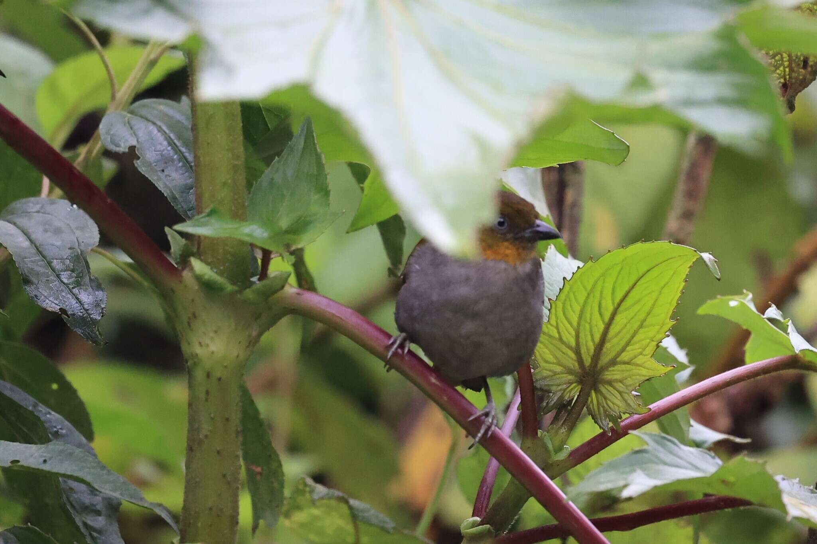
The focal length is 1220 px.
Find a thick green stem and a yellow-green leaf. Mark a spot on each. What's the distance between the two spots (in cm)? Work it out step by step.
Thick green stem: pixel (220, 183), depth: about 45.9 cm
Yellow-green leaf: pixel (611, 326), depth: about 47.4 cm
Offset in the image plane: about 15.9 cm
Depth offset = 47.4 - 45.9 = 1.5 cm
Distance = sqrt(offset in the image plane^2 + depth offset^2) = sqrt(15.9^2 + 1.5^2) = 16.0 cm
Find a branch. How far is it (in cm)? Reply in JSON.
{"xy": [675, 404], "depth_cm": 47.1}
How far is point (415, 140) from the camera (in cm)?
32.4
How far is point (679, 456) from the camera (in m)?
0.45
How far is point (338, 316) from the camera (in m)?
0.44
